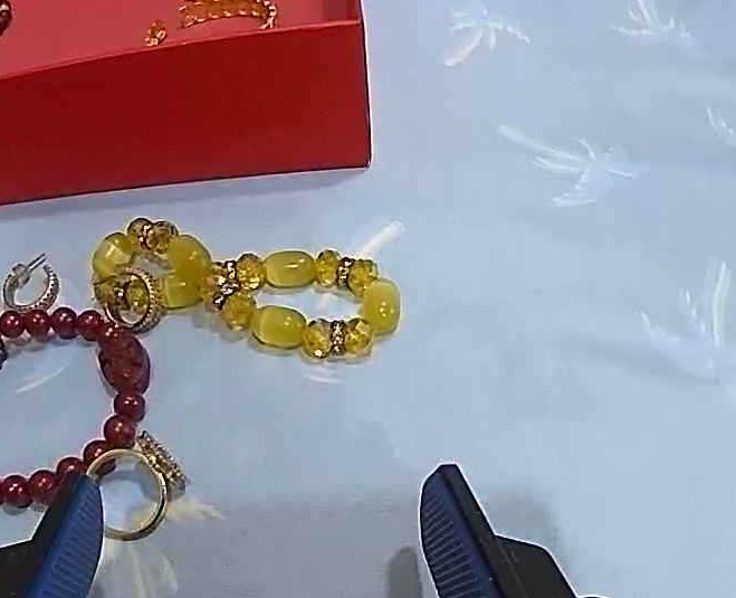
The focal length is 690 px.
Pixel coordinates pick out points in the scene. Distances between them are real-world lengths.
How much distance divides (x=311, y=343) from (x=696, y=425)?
0.097 metres

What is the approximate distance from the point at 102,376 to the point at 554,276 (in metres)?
0.123

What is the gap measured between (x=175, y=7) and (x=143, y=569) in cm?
26.7

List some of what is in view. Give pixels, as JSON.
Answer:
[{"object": "dark red bead bracelet", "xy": [34, 408]}, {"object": "yellow glass-bead bracelet", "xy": [312, 302]}]

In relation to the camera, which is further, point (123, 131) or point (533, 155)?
point (533, 155)

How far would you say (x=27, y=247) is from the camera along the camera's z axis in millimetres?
198

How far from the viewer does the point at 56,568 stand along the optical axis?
85 millimetres

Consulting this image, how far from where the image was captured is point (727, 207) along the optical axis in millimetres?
201

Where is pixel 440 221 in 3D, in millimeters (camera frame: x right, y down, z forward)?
(21, -22, 198)

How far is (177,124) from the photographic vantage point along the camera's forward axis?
0.192 meters

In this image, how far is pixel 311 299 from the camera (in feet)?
0.596

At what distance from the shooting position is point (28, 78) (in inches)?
6.82

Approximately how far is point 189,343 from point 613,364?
10.8cm

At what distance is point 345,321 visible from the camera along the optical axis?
0.171 meters

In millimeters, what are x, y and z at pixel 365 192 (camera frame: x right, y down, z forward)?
(0, -32, 206)

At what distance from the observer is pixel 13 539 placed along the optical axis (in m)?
0.139

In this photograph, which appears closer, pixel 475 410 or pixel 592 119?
pixel 475 410

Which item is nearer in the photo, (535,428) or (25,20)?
(535,428)
